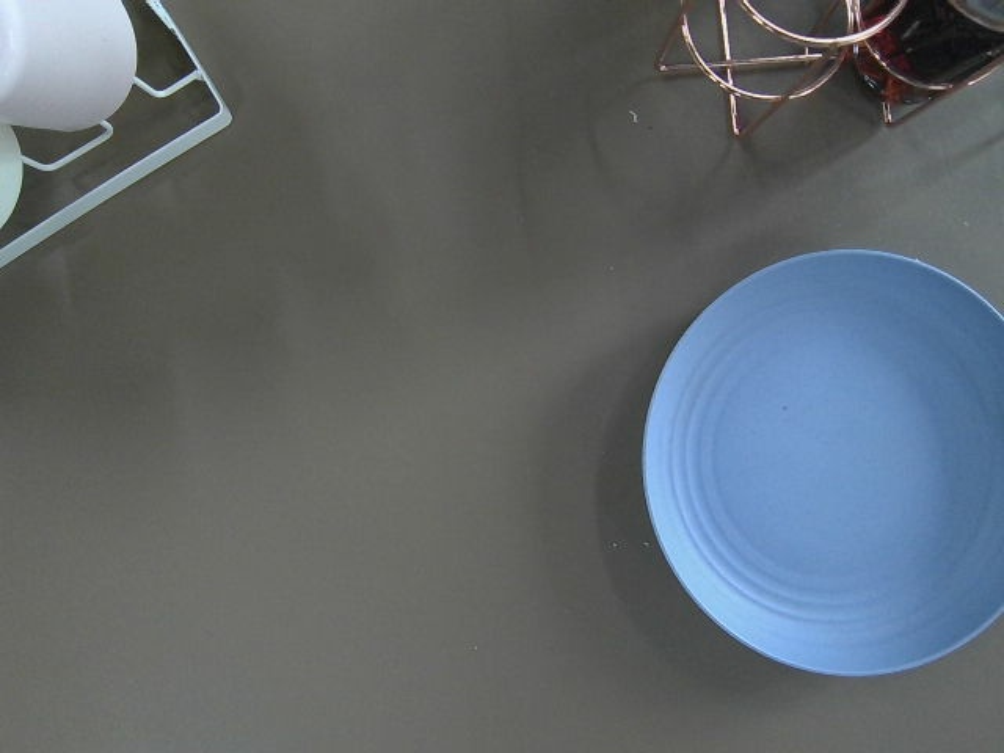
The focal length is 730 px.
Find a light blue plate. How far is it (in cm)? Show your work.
Position in the image: (824, 432)
Edges: (823, 253), (823, 672)
Span in pixels = 672 - 253 = 419 px
Real span ~ 22.5 cm
Distance = focal length * real span / span in pixels = 730 * 22.5 / 419 = 39.2 cm
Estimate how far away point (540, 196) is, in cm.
41.0
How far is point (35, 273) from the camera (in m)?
0.40
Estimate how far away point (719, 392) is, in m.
0.41
